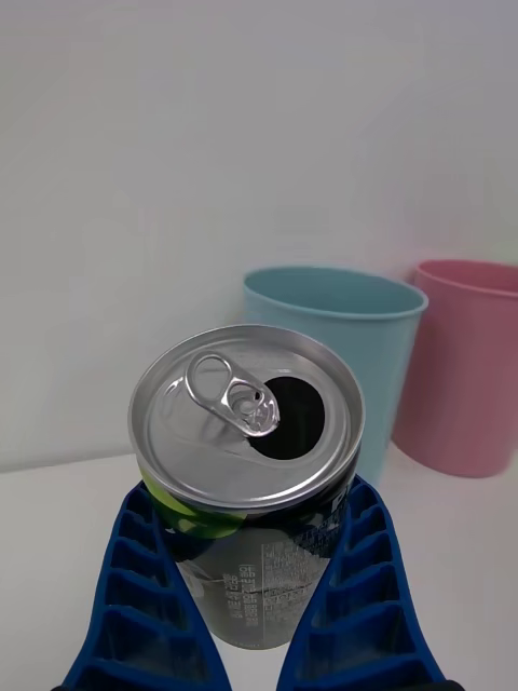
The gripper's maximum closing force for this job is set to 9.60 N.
**What is the distance between the camera and the spot at (x=311, y=81)? Roughly is fine.**
about 0.41 m

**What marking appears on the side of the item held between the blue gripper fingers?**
Small printed text

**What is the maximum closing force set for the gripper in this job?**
The maximum closing force is set to 9.60 N.

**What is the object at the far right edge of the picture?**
A pink bin

**Along the viewing direction, how far away is the can at (x=251, y=485)? Roughly is fine.**
about 0.09 m

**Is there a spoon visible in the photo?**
No, there is not.

